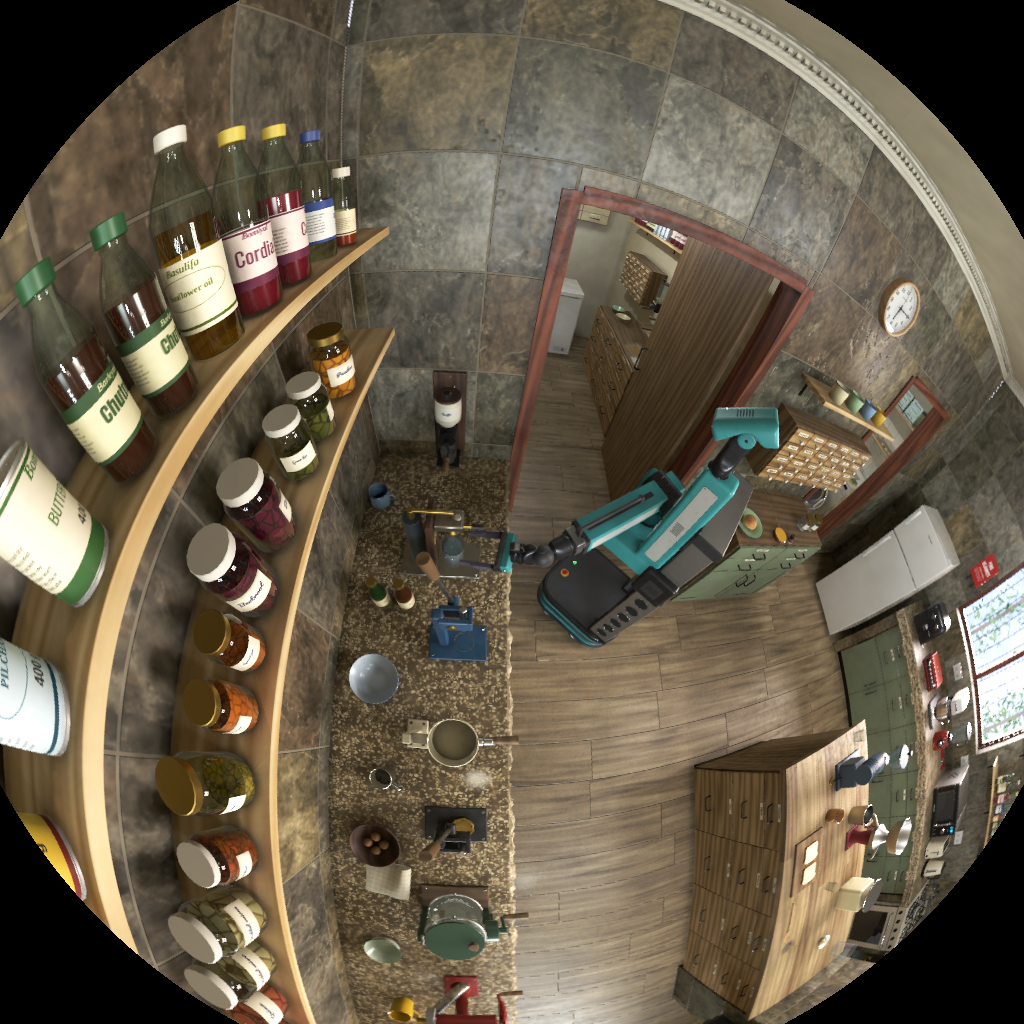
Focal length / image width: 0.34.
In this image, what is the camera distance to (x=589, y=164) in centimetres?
59.0

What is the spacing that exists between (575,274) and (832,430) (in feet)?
11.294

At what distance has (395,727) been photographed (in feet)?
3.128

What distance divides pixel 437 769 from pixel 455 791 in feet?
0.314

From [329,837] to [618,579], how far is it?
1.981 metres

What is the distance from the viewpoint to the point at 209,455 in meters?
0.427

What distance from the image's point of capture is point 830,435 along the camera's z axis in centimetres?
120.7

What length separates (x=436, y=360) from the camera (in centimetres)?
116.6

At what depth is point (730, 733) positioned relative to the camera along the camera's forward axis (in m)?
1.769

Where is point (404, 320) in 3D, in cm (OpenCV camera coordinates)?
(-36.2, -64.5, 101.8)

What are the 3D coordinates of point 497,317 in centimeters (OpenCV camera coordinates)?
(-4.8, -64.1, 103.0)

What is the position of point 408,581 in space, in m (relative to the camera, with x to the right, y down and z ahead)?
(-0.386, 0.259, 1.247)

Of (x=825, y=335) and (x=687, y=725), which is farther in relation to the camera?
(x=687, y=725)

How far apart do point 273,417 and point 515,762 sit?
2002mm

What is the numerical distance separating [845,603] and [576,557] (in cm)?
270.5

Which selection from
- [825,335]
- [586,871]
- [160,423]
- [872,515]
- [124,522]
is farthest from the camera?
[872,515]

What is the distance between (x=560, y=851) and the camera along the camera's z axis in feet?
4.329

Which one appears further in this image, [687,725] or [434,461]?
[687,725]

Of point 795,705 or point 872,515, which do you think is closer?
point 795,705

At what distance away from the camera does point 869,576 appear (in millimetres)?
1844

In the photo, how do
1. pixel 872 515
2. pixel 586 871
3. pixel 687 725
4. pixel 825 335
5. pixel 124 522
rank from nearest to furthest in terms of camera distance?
pixel 124 522 → pixel 825 335 → pixel 586 871 → pixel 687 725 → pixel 872 515

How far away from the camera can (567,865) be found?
49.73 inches

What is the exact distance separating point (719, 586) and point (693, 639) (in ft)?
1.428
